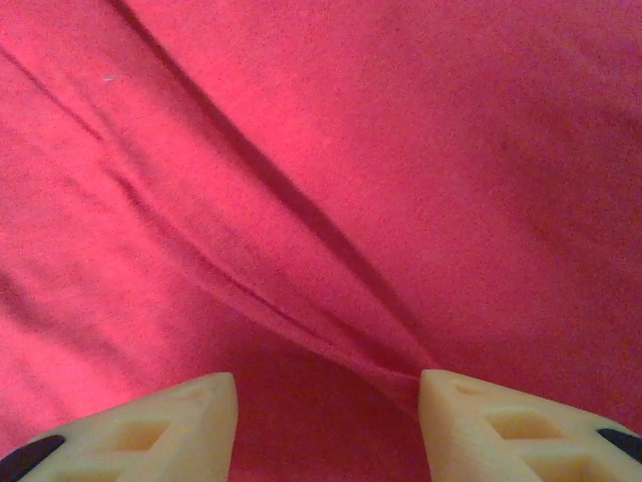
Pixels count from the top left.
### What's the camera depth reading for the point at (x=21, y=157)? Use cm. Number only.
10.1

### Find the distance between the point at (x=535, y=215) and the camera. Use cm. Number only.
11.5

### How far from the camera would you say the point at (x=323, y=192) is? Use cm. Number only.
10.8

